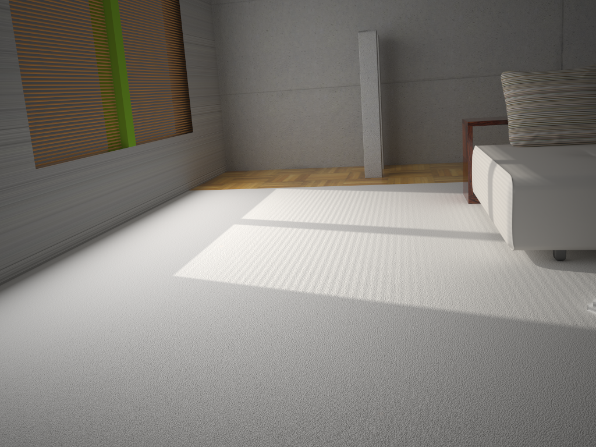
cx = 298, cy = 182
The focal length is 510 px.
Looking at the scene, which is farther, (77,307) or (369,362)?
(77,307)

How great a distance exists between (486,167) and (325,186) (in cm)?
238

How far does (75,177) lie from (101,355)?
2126 mm

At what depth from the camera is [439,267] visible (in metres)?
3.02

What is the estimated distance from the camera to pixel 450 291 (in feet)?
8.74

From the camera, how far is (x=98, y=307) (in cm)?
279

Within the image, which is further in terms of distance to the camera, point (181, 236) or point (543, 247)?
point (181, 236)

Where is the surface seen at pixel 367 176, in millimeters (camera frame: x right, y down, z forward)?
(824, -74, 6092)

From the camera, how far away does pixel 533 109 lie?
13.2 ft

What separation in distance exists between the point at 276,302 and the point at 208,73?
4782 millimetres

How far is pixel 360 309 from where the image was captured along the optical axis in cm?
252

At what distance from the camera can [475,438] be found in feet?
5.14

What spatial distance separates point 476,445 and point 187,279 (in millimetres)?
2004

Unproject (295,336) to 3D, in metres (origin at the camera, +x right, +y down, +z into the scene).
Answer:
(-0.01, 0.69, 2.29)

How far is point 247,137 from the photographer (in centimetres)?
729

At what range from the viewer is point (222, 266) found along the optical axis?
3316 millimetres

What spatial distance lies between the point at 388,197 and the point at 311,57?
2740 millimetres

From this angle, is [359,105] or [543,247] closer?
[543,247]

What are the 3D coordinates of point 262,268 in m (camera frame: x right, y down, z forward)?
(-0.22, 0.54, 3.22)

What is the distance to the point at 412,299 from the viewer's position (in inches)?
102

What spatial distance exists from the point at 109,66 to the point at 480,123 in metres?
3.34

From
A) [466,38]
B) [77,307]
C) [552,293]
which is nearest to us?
[552,293]

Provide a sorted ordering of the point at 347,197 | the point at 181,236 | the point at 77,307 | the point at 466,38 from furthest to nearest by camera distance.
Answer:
the point at 466,38 > the point at 347,197 > the point at 181,236 > the point at 77,307
